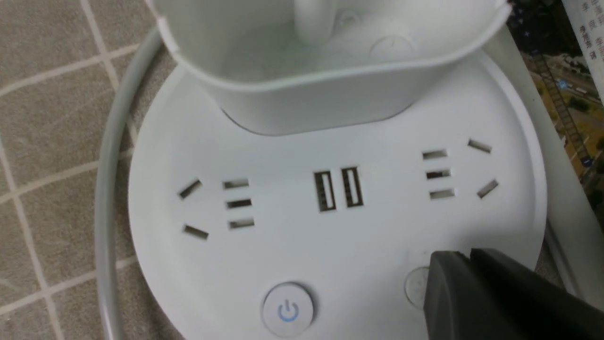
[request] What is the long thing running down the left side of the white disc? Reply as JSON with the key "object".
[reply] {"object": "grey cable"}
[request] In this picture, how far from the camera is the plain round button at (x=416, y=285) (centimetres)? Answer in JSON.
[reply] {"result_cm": 12.9}
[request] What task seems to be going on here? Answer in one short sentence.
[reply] The gripper seems to be reaching to press a button on a round power strip.
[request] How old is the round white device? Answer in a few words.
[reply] Can't tell from the photo.
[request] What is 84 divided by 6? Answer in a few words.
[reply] It is 14.
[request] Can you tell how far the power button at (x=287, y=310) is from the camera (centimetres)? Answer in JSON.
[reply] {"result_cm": 12.8}
